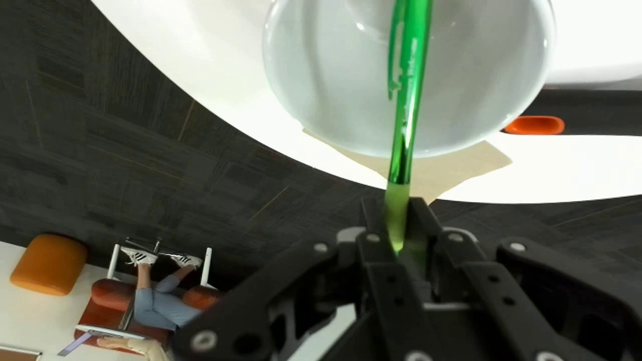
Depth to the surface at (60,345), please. Looks like 351.8 centimeters.
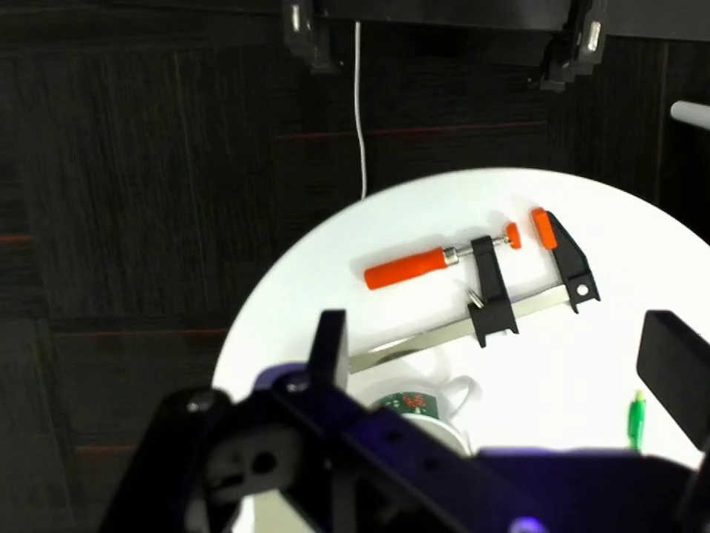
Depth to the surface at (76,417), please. Looks like 153.0 centimeters.
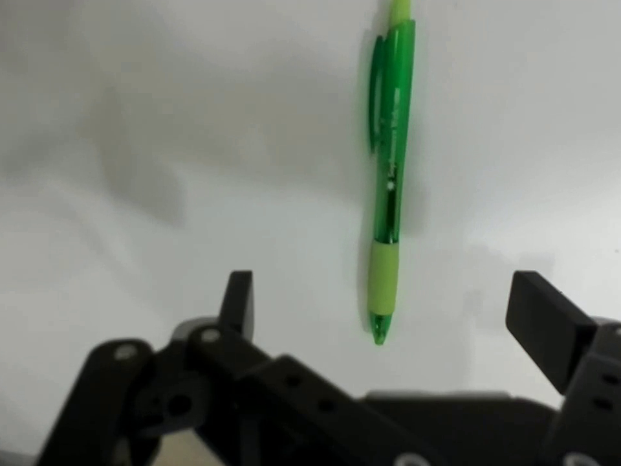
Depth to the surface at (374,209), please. Looks like 18.9 centimeters.
